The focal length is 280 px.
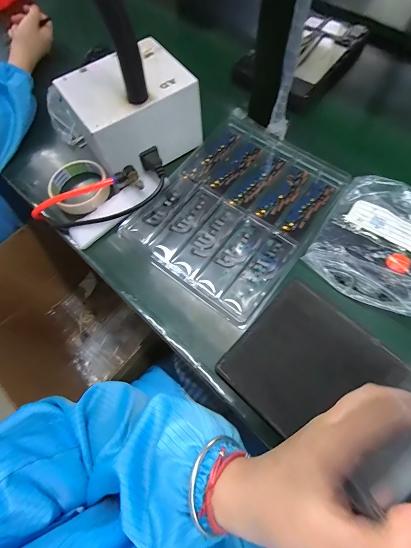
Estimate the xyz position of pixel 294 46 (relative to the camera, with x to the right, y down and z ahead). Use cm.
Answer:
(11.0, -28.3, 34.1)

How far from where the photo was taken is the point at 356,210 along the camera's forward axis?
36.7 centimetres

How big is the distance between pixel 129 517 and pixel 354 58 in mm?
770

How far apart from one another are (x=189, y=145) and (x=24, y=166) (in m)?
0.30

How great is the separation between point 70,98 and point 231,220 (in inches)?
11.06

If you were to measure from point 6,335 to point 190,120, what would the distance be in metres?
0.78

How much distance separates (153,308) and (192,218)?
0.454 feet

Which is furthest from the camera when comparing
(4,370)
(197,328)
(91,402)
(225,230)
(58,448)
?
(4,370)

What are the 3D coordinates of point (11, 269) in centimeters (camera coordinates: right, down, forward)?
(-49.1, -1.1, 69.8)

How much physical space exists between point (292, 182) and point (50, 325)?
2.785ft

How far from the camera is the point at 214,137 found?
0.45m

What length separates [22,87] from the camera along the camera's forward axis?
46.6cm

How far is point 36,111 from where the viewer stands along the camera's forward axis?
0.49 m

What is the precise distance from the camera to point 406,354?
0.29 metres

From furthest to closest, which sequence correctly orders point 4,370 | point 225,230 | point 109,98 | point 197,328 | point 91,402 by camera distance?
point 4,370, point 109,98, point 225,230, point 197,328, point 91,402

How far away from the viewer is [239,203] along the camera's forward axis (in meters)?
0.40

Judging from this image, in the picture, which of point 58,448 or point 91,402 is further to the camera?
point 91,402

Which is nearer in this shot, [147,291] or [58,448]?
[58,448]

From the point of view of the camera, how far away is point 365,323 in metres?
0.32

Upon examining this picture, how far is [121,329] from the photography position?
81.0cm

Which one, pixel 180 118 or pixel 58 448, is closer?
pixel 58 448

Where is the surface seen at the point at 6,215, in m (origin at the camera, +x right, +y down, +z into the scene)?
(-0.418, -0.122, 0.576)

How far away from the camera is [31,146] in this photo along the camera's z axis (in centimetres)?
48.9
